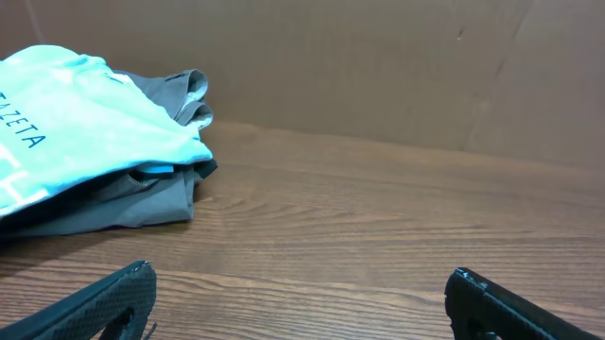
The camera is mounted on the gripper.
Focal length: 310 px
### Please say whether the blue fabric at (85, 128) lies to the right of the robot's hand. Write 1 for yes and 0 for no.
0

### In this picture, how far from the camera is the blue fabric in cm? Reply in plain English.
That's 27.9 cm.

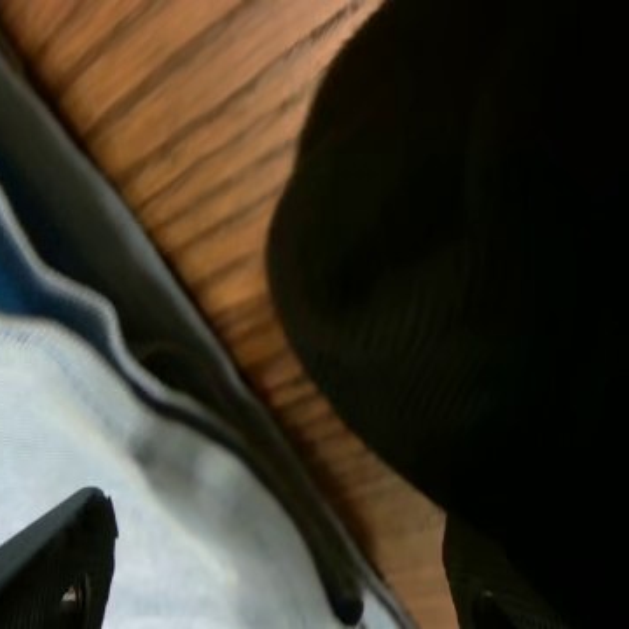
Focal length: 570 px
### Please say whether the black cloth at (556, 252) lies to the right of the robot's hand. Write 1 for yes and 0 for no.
1

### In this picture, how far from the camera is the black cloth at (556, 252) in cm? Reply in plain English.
That's 7.7 cm.

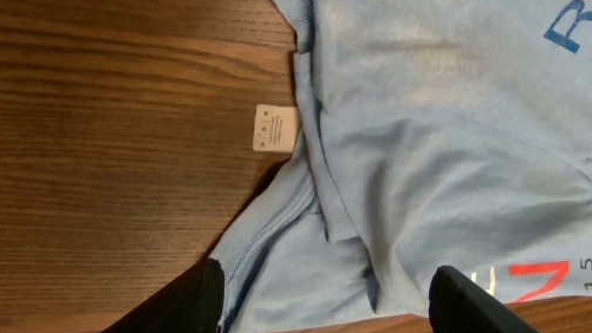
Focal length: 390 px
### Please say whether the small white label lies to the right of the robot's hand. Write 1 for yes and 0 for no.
0

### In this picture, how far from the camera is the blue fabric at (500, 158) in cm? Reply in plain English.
That's 25.1 cm.

